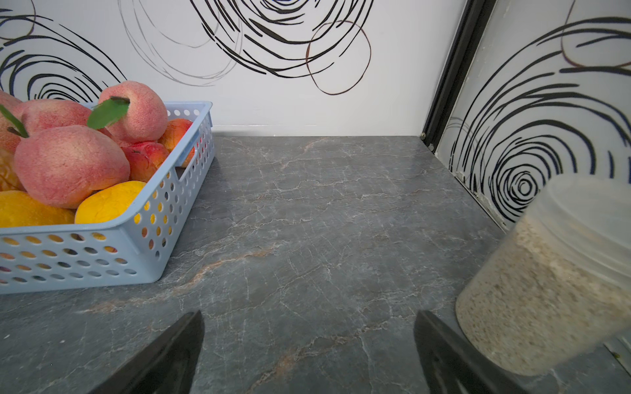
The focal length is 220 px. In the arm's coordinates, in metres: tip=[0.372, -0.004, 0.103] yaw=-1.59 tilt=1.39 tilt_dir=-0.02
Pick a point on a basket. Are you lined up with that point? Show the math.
Basket: pixel (115, 252)
Spot straight below the gripper: (311, 392)
Gap right in the picture ≈ -0.156 m
Gap up in the picture ≈ 0.069 m
Picture right, in the arm's axes = (cos(yaw), sin(yaw)) = (cos(-1.59), sin(-1.59)) = (-0.019, -1.000)
Picture up, in the arm's axes = (-sin(yaw), cos(yaw)) = (1.000, -0.019)
Move = gap right × picture right + gap up × picture up = -0.156 × (-0.019, -1.000) + 0.069 × (1.000, -0.019) = (0.072, 0.155) m
Goal = tip + move = (0.372, -0.004) + (0.072, 0.155) = (0.444, 0.151) m
Distance to move = √(0.072² + 0.155²) = 0.171 m
Lined up (within 0.02 m)? 0.171 ≥ 0.02, so no
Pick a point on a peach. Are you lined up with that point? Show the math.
Peach: pixel (69, 162)
Spot straight below the gripper: (311, 392)
Gap right in the picture ≈ -0.204 m
Gap up in the picture ≈ 0.118 m
Picture right, in the arm's axes = (cos(yaw), sin(yaw)) = (cos(-1.59), sin(-1.59)) = (-0.019, -1.000)
Picture up, in the arm's axes = (-sin(yaw), cos(yaw)) = (1.000, -0.019)
Move = gap right × picture right + gap up × picture up = -0.204 × (-0.019, -1.000) + 0.118 × (1.000, -0.019) = (0.122, 0.202) m
Goal = tip + move = (0.372, -0.004) + (0.122, 0.202) = (0.494, 0.198) m
Distance to move = √(0.122² + 0.202²) = 0.236 m
Lined up (within 0.02 m)? 0.236 ≥ 0.02, so no
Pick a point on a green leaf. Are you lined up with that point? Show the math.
Green leaf: pixel (108, 112)
Spot straight below the gripper: (311, 392)
Gap right in the picture ≈ -0.215 m
Gap up in the picture ≈ 0.191 m
Picture right, in the arm's axes = (cos(yaw), sin(yaw)) = (cos(-1.59), sin(-1.59)) = (-0.019, -1.000)
Picture up, in the arm's axes = (-sin(yaw), cos(yaw)) = (1.000, -0.019)
Move = gap right × picture right + gap up × picture up = -0.215 × (-0.019, -1.000) + 0.191 × (1.000, -0.019) = (0.195, 0.211) m
Goal = tip + move = (0.372, -0.004) + (0.195, 0.211) = (0.567, 0.207) m
Distance to move = √(0.195² + 0.211²) = 0.287 m
Lined up (within 0.02 m)? 0.287 ≥ 0.02, so no
